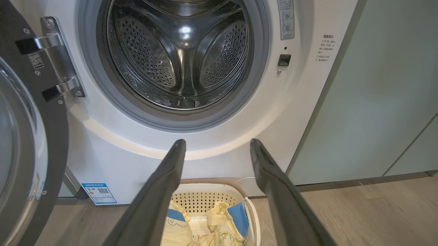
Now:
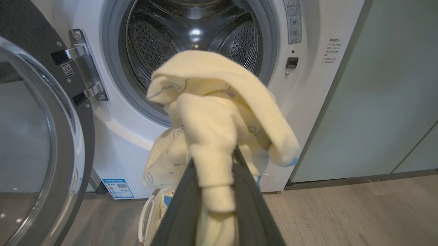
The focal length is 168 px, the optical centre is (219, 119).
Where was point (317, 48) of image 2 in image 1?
[310, 45]
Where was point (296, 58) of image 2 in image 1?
[289, 56]
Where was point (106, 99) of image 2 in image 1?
[83, 95]
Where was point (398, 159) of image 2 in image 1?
[390, 162]
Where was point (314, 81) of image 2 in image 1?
[307, 80]
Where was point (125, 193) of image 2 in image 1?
[107, 199]
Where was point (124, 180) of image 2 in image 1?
[105, 185]
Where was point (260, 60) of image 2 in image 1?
[251, 58]
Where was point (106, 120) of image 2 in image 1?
[84, 119]
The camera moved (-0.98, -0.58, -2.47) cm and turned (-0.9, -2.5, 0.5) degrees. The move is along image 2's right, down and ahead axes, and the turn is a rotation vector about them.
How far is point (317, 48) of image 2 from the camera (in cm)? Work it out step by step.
In image 1: (310, 45)
Lens distortion: small
Without the rotation = (310, 45) rotated by (0.9, 2.5, -0.5) degrees = (320, 39)
Shift in y = 39 − 48 = -9 px, too small to triangulate
Estimated depth ≈ 31.0 cm
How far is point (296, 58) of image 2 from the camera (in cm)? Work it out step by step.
In image 1: (289, 56)
Lens distortion: small
Without the rotation = (289, 56) rotated by (0.9, 2.5, -0.5) degrees = (298, 51)
Shift in y = 51 − 58 = -7 px, too small to triangulate
Estimated depth ≈ 33.4 cm
